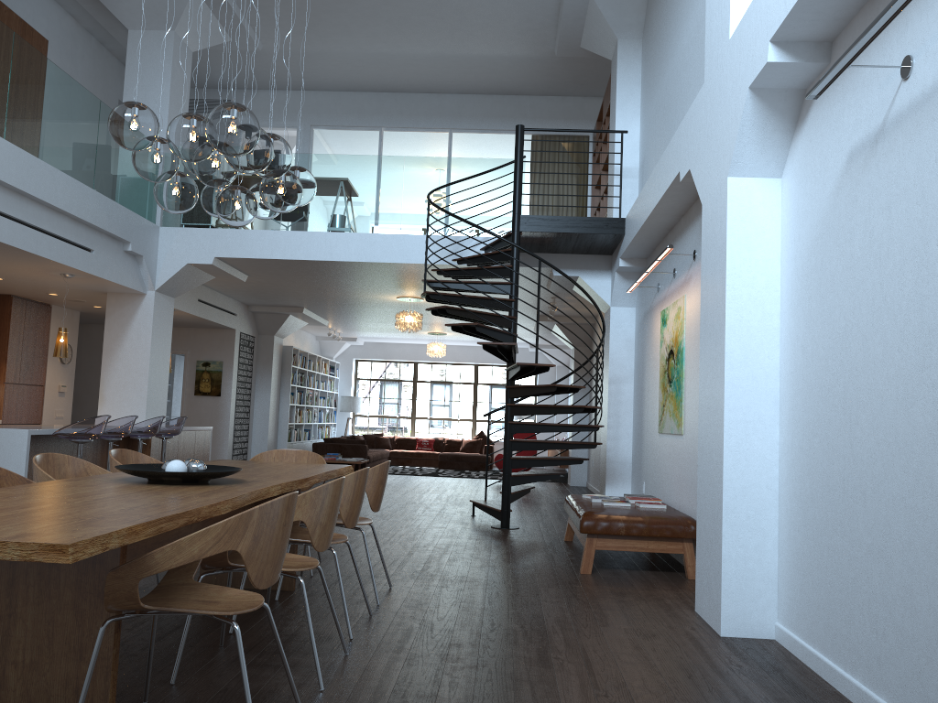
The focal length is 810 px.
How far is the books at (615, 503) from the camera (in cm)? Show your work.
Opposite edges: (602, 503), (631, 504)
Actual size ≈ 24.1 cm
Size in the image = √((631 − 602)² + (504 − 503)²) = 29 px
Distance = focal length × actual size ÷ size in the image = 810 × 24.1 ÷ 29 = 673.1 cm
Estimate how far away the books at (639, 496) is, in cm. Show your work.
Opposite edges: (623, 496), (659, 498)
Actual size ≈ 32.8 cm
Size in the image = √((659 − 623)² + (498 − 496)²) = 36 px
Distance = focal length × actual size ÷ size in the image = 810 × 32.8 ÷ 36 = 738.0 cm
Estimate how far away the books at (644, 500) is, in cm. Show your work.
Opposite edges: (624, 495), (664, 503)
Actual size ≈ 35.9 cm
Size in the image = √((664 − 624)² + (503 − 495)²) = 41 px
Distance = focal length × actual size ÷ size in the image = 810 × 35.9 ÷ 41 = 709.2 cm
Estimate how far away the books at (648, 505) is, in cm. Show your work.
Opposite edges: (635, 504), (666, 506)
Actual size ≈ 26.3 cm
Size in the image = √((666 − 635)² + (506 − 504)²) = 31 px
Distance = focal length × actual size ÷ size in the image = 810 × 26.3 ÷ 31 = 687.2 cm
